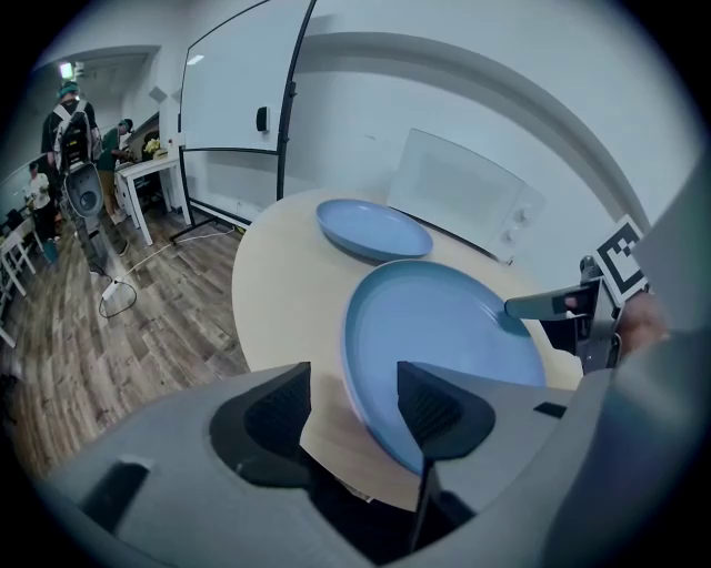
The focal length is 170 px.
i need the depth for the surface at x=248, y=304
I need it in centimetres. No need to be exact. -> 16 cm
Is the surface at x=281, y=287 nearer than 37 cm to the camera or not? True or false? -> True
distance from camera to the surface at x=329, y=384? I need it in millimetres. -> 126 mm
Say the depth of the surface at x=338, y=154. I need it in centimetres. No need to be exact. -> 80 cm
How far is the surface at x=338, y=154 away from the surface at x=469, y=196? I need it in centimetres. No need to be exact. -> 75 cm
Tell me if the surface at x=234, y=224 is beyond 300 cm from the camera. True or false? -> False
